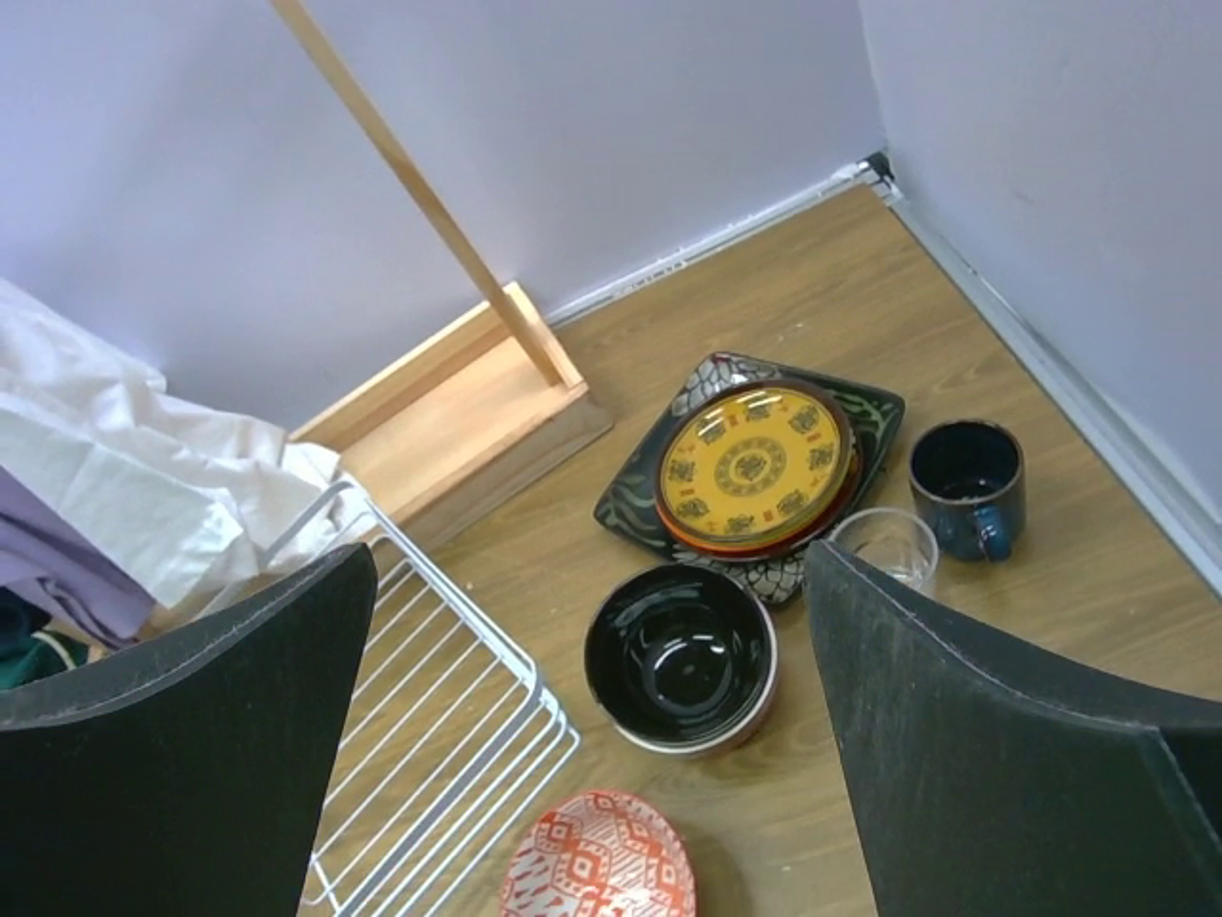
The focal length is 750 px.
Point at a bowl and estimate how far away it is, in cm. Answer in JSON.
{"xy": [680, 644], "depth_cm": 49.8}
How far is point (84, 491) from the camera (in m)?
0.449
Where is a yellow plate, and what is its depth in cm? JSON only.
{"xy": [753, 467], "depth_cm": 56.5}
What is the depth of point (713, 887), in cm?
43.8
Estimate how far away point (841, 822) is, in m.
0.430
